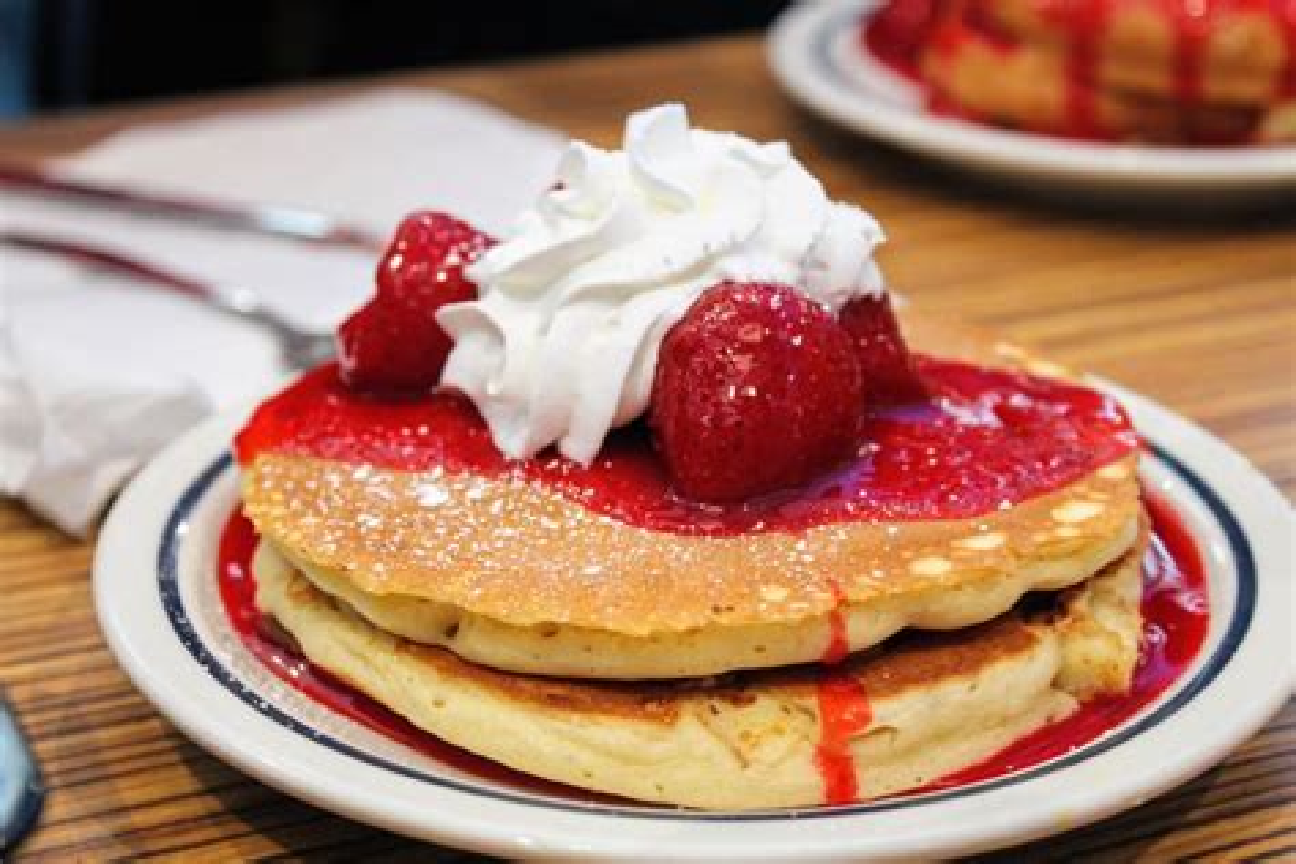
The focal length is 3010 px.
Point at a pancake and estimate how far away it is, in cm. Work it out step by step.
Pixel: (671, 583)
Edges: (277, 550), (1130, 542)
Apparent size = sqrt((1130 - 277)**2 + (550 - 542)**2) = 853 px
Actual size ~ 12.1 cm
Distance = focal length * actual size / apparent size = 3010 * 12.1 / 853 = 42.7 cm
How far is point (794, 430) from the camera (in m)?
0.438
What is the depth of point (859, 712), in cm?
41.7
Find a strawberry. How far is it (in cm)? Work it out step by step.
Pixel: (756, 392)
Edges: (682, 490), (818, 307)
Apparent size = sqrt((818 - 682)**2 + (490 - 307)**2) = 228 px
Actual size ~ 3.3 cm
Distance = focal length * actual size / apparent size = 3010 * 3.3 / 228 = 43.6 cm
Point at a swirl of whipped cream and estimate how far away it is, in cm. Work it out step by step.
Pixel: (635, 274)
Edges: (444, 384), (805, 170)
Apparent size = sqrt((805 - 444)**2 + (384 - 170)**2) = 420 px
Actual size ~ 6.5 cm
Distance = focal length * actual size / apparent size = 3010 * 6.5 / 420 = 46.6 cm
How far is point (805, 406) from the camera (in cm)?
43.9
